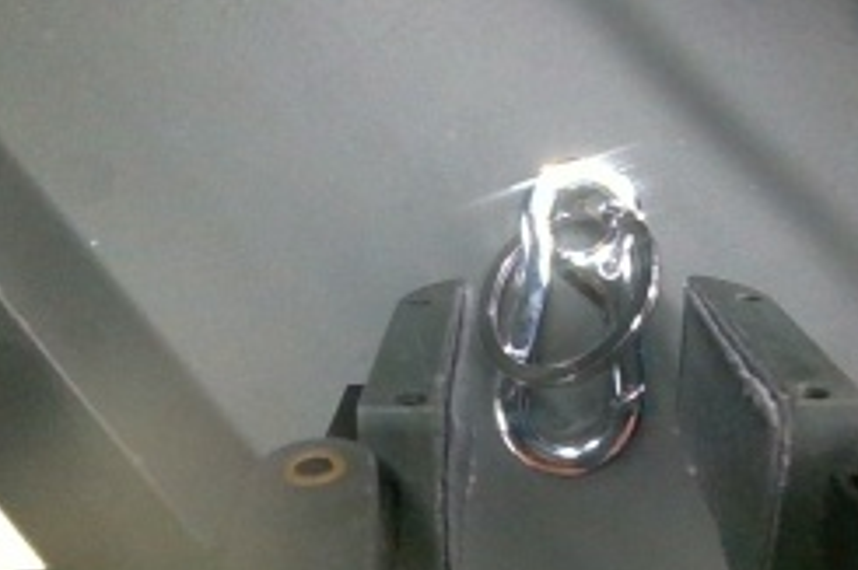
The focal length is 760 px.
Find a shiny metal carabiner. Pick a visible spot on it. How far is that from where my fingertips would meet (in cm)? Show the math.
Where the fingertips would meet: at (569, 355), depth: about 11.2 cm
Shiny metal carabiner: at (586, 243), depth: about 10.7 cm
Ahead = object depth - fingertip depth = 10.7 - 11.2 = -0.5 cm
Right of the fingertips: about 0.2 cm
Down from the fingertips: about -1.6 cm
Total distance = sqrt(ahead^2 + right^2 + down^2) = sqrt((-0.5)^2 + 0.2^2 + (-1.6)^2) = 1.7 cm
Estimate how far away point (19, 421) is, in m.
0.113
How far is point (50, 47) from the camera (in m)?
0.128
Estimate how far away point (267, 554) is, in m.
0.060
